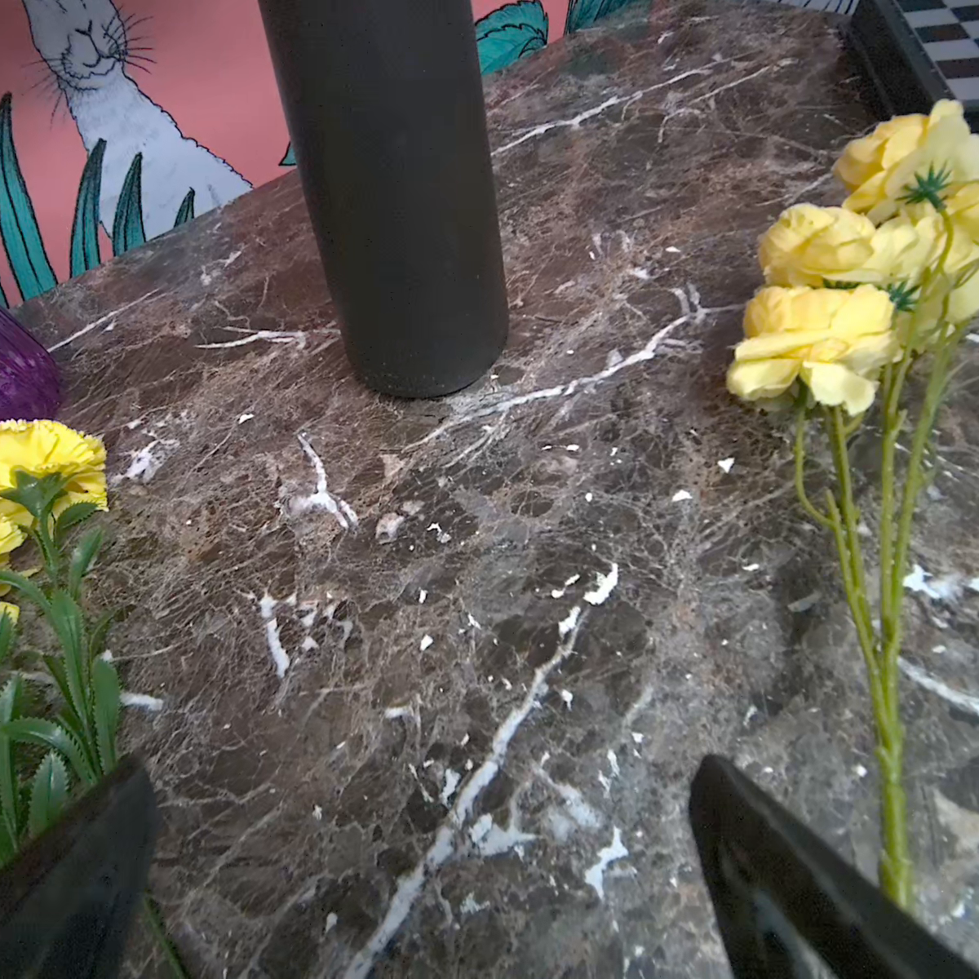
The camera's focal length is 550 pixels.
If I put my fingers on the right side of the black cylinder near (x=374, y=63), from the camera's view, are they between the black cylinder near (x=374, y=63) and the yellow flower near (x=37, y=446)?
no

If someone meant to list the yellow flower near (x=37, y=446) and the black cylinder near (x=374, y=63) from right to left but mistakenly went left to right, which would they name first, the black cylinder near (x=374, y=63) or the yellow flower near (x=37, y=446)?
the yellow flower

